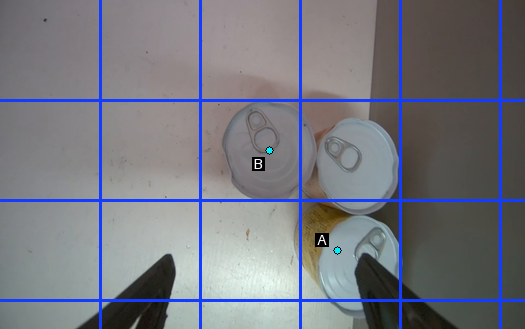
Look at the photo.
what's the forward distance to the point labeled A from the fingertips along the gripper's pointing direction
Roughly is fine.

About 0.04 m along the axis.

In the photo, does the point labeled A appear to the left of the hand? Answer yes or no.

No

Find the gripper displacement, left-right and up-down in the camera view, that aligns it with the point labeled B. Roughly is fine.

Shift it 0.01 m to the right and 0.03 m up.

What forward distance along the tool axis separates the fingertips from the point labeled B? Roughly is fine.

Roughly 0.07 m ahead of the tips.

